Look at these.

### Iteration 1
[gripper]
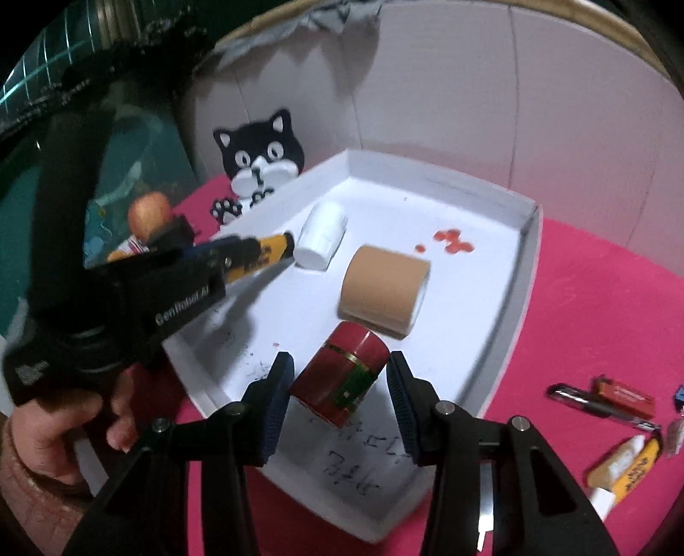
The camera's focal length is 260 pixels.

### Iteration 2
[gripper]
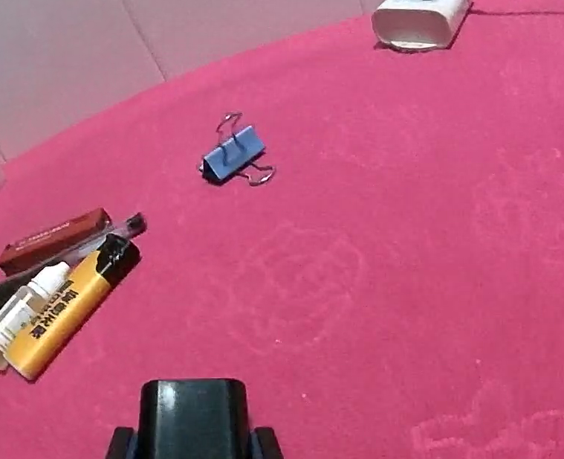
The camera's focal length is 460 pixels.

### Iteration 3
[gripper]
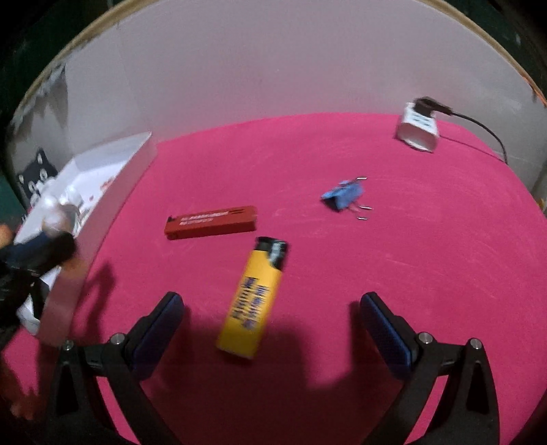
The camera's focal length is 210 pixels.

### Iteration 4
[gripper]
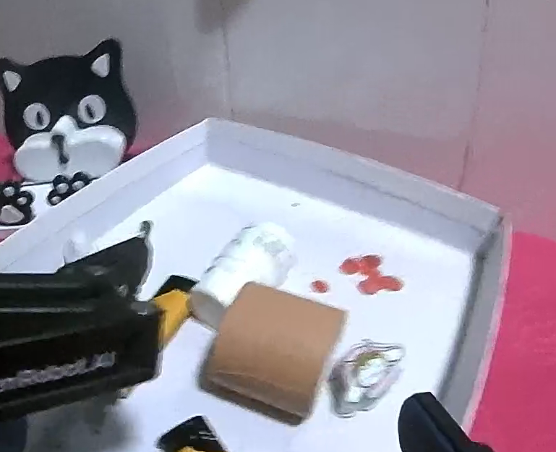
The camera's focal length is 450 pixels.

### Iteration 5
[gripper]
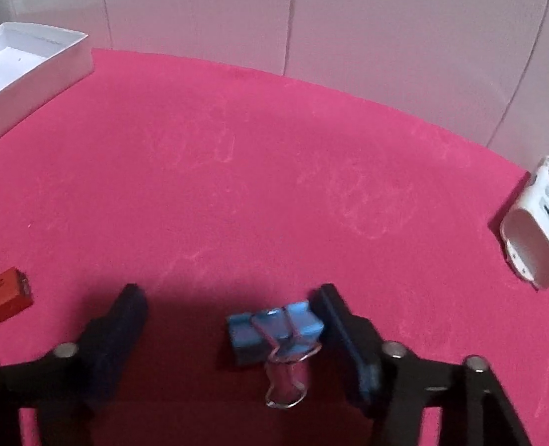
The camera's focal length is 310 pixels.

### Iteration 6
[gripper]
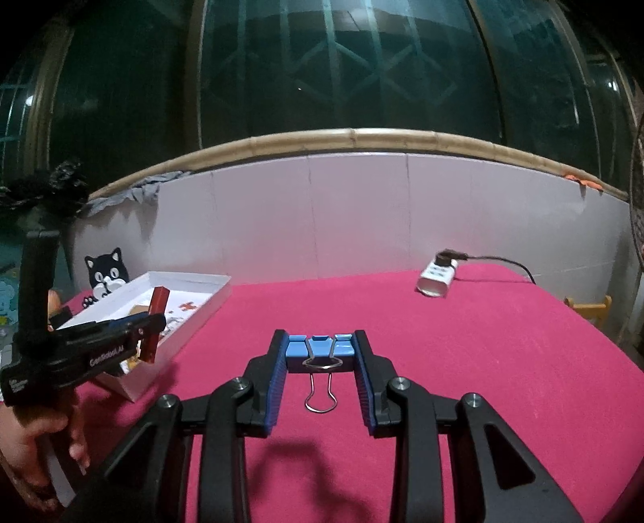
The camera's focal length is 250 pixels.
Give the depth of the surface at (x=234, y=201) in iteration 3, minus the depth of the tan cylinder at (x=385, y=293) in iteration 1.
2.9 centimetres
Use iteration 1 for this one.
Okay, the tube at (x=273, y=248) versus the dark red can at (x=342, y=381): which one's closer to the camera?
the dark red can
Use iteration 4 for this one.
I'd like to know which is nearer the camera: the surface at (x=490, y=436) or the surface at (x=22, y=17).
the surface at (x=490, y=436)
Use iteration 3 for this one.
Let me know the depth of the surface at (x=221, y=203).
~18.6 centimetres
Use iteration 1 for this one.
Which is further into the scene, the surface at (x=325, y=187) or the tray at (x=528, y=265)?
the surface at (x=325, y=187)
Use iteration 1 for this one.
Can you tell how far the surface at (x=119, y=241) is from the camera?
~34.0 centimetres
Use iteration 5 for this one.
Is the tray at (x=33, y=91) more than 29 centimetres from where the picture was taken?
no
